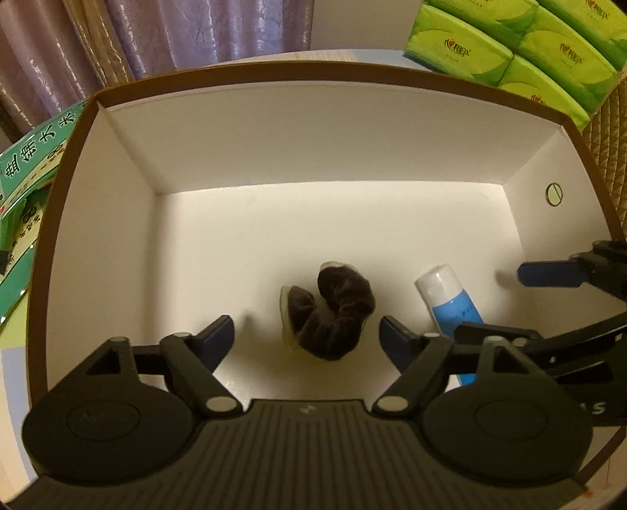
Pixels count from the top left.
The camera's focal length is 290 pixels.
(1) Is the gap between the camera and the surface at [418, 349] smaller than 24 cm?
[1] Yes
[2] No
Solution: [1] Yes
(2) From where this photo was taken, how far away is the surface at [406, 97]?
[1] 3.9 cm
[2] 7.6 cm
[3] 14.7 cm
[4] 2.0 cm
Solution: [3] 14.7 cm
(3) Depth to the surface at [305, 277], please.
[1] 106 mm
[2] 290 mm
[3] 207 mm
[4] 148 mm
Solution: [3] 207 mm
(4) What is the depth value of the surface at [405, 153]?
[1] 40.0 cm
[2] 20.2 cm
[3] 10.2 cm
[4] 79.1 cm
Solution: [2] 20.2 cm
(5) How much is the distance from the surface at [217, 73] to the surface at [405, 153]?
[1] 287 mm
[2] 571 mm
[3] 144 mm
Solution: [3] 144 mm
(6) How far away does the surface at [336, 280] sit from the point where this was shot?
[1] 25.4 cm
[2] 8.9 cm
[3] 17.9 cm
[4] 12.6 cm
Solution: [3] 17.9 cm
